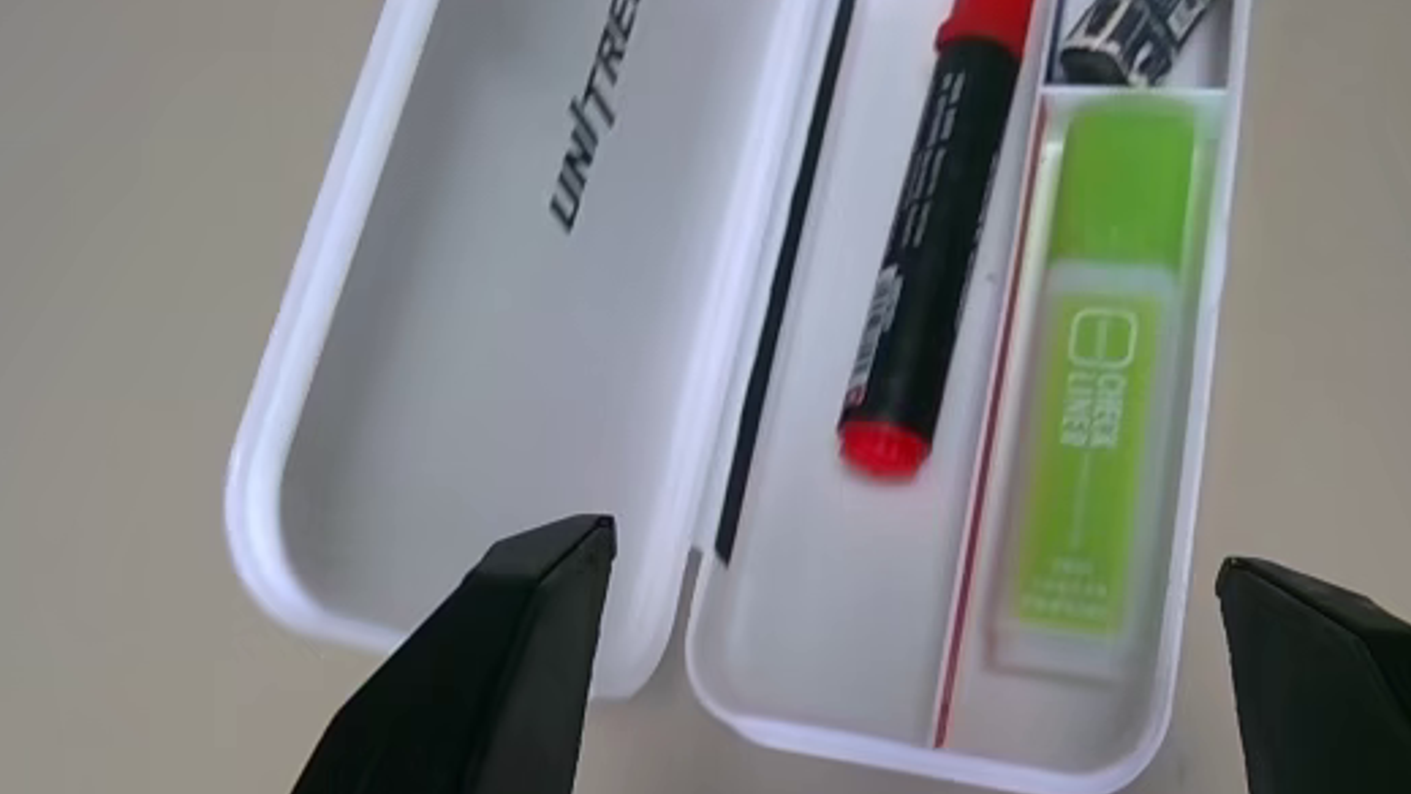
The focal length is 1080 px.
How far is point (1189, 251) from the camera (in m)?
0.204
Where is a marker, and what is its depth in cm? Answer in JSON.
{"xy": [895, 382], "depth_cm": 20.3}
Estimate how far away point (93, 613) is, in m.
0.240
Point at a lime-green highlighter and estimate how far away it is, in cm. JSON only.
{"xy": [1107, 338], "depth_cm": 20.0}
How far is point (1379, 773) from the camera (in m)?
0.088
